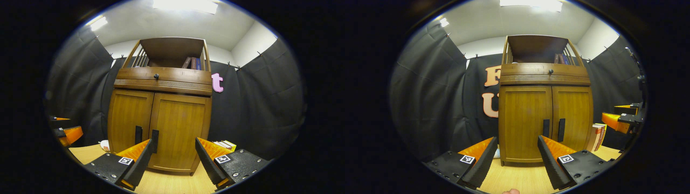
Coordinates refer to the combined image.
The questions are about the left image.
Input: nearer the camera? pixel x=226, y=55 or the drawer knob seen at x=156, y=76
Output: the drawer knob seen at x=156, y=76
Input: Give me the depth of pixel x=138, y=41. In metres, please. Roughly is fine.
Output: about 0.61 metres
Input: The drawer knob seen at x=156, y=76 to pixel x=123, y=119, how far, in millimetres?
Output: about 321 millimetres
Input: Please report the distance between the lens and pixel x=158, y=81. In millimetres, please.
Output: about 436 millimetres
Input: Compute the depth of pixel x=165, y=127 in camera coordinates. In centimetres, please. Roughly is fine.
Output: about 39 centimetres
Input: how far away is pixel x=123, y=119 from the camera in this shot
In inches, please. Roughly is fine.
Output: about 16 inches
